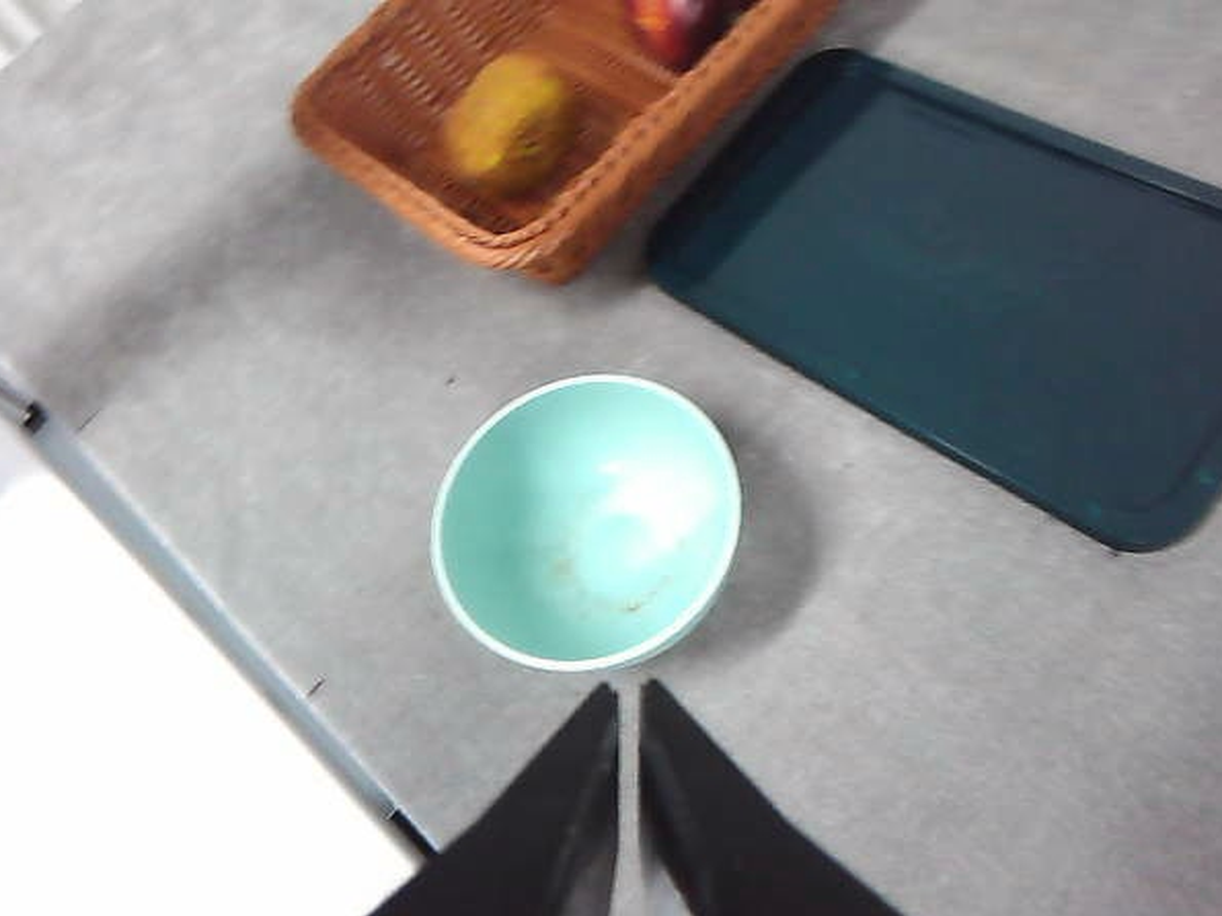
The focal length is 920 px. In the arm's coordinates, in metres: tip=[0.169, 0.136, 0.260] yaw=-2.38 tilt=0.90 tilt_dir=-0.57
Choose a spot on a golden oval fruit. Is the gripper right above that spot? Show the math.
Golden oval fruit: at (508, 120)
Spot straight below the gripper: (808, 890)
Offset right in the image ≈ -0.105 m
Offset up in the image ≈ 0.330 m
Image right, in the arm's axes = (cos(yaw), sin(yaw)) = (cos(-2.38), sin(-2.38)) = (-0.724, -0.690)
Image up, in the arm's axes = (-sin(yaw), cos(yaw)) = (0.690, -0.724)
Move = offset right * image right + offset up * image up = -0.105 * (-0.724, -0.690) + 0.330 * (0.690, -0.724) = (0.304, -0.166) m
Target = tip + move = (0.169, 0.136) + (0.304, -0.166) = (0.473, -0.030) m
Distance to move = sqrt(0.304^2 + (-0.166)^2) = 0.346 m
Lined up (within 0.02 m)? 0.346 >= 0.02, so no
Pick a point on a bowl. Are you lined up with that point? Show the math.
Bowl: at (588, 520)
Spot straight below the gripper: (808, 890)
Offset right in the image ≈ -0.081 m
Offset up in the image ≈ 0.148 m
Image right, in the arm's axes = (cos(yaw), sin(yaw)) = (cos(-2.38), sin(-2.38)) = (-0.724, -0.690)
Image up, in the arm's axes = (-sin(yaw), cos(yaw)) = (0.690, -0.724)
Move = offset right * image right + offset up * image up = -0.081 * (-0.724, -0.690) + 0.148 * (0.690, -0.724) = (0.161, -0.051) m
Target = tip + move = (0.169, 0.136) + (0.161, -0.051) = (0.330, 0.085) m
Distance to move = sqrt(0.161^2 + (-0.051)^2) = 0.169 m
Lined up (within 0.02 m)? 0.169 >= 0.02, so no
